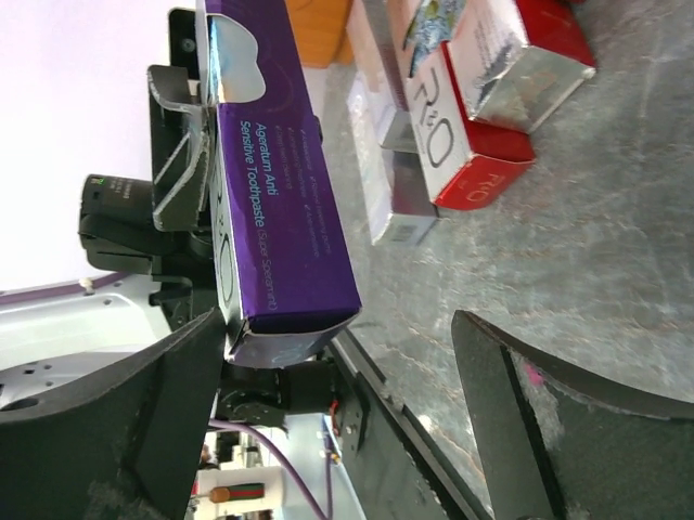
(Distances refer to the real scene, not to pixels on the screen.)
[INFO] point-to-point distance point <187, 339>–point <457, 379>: 8.5 inches.
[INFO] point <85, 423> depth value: 2.6 inches.
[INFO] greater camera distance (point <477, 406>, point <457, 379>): Point <457, 379>.
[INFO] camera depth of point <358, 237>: 18.9 inches.
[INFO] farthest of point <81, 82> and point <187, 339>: Point <81, 82>.
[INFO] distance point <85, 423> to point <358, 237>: 16.6 inches.
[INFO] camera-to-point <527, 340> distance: 8.8 inches.
